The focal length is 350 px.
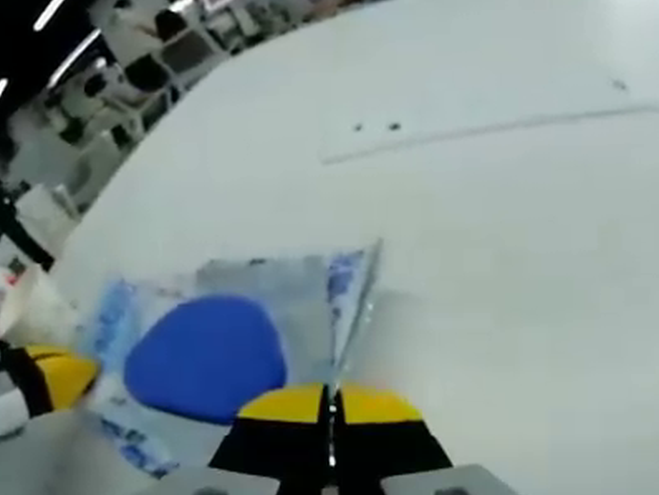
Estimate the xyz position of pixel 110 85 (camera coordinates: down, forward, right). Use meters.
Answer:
(-1.218, 2.091, -1.677)

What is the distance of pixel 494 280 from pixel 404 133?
0.147 meters

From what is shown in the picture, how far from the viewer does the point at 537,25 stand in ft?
0.996

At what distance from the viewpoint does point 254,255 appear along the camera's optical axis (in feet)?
0.759

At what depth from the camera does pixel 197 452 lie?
0.443 ft

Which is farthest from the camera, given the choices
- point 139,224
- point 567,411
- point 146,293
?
point 139,224

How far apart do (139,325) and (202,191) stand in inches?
6.34

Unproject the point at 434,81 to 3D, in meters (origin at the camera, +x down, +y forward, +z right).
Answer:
(-0.153, 0.292, 0.099)

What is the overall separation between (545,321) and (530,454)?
0.185 feet

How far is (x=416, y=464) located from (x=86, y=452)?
0.767 feet

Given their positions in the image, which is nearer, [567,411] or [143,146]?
[567,411]

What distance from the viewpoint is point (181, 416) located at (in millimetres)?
152

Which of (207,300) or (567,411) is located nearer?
(567,411)

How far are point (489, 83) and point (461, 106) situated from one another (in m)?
0.044

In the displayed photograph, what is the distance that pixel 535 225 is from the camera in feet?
0.519

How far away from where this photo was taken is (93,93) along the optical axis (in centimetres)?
207.8

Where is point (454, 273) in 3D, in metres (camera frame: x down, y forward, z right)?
(0.013, 0.163, 0.060)

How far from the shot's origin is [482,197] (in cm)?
18.5

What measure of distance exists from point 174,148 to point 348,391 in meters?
0.476

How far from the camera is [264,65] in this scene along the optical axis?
0.586 metres

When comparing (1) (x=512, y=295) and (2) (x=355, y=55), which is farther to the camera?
(2) (x=355, y=55)

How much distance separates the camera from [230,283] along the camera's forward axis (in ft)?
0.645

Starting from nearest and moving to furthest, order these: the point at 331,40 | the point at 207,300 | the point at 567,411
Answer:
the point at 567,411
the point at 207,300
the point at 331,40
